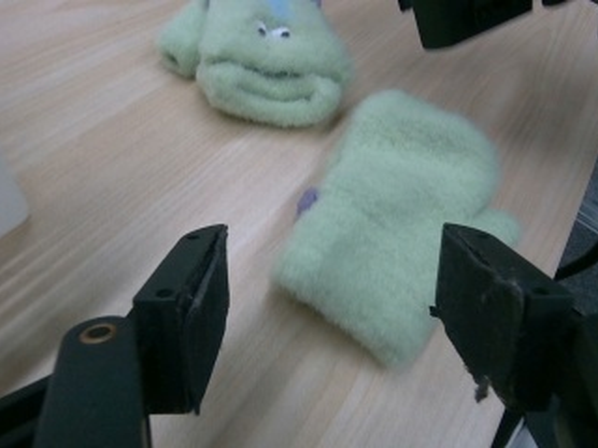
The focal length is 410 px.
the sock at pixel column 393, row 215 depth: 14.9 cm
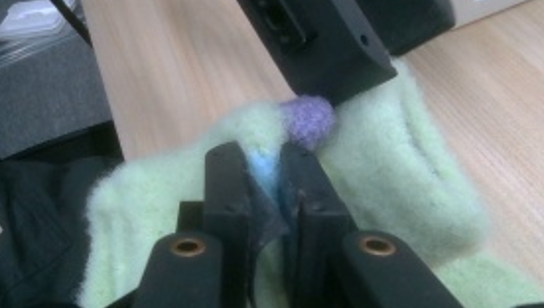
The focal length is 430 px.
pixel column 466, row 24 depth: 22.6 cm
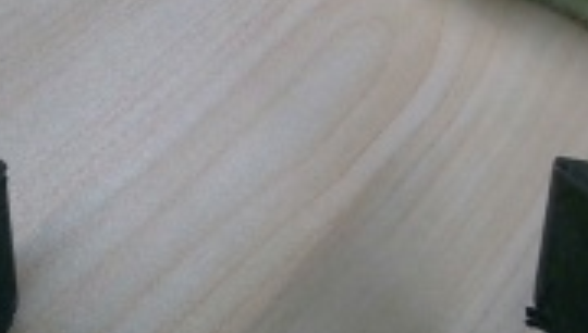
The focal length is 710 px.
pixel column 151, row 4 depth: 13.1 cm
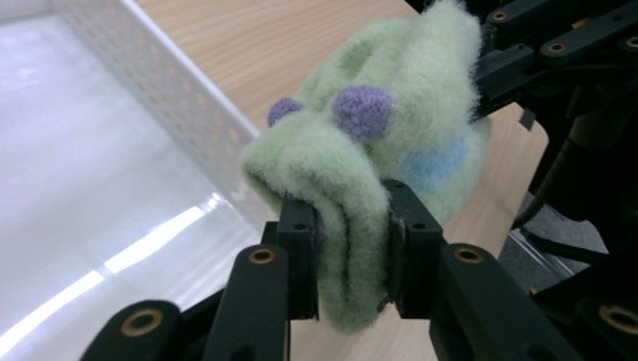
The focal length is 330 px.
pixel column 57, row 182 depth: 21.0 cm
